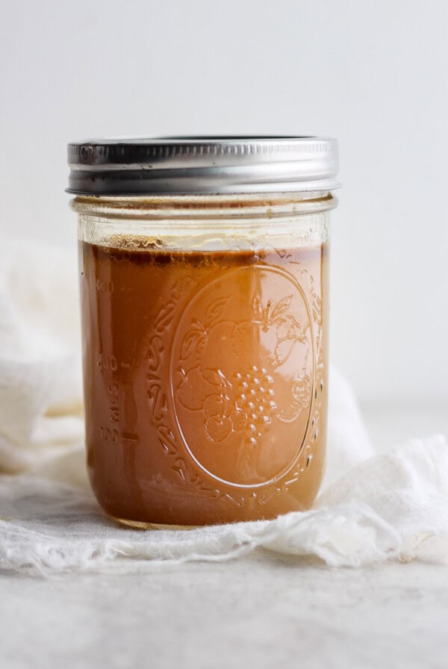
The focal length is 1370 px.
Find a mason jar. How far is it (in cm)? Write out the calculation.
Position in the image: (205, 322)
Edges: (202, 523), (205, 137)
Size in the image = √((205 - 202)² + (523 - 137)²) = 386 px
Physical size ≈ 12.8 cm
Depth = focal length · physical size / size in the image = 1370 · 12.8 / 386 = 45.4 cm
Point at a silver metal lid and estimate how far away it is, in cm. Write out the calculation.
Position in the image: (201, 166)
Edges: (69, 166), (336, 163)
Size in the image = √((336 - 69)² + (166 - 163)²) = 267 px
Physical size ≈ 8.5 cm
Depth = focal length · physical size / size in the image = 1370 · 8.5 / 267 = 43.6 cm
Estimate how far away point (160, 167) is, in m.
0.434
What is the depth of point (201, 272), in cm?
44.4
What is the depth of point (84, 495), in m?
0.513
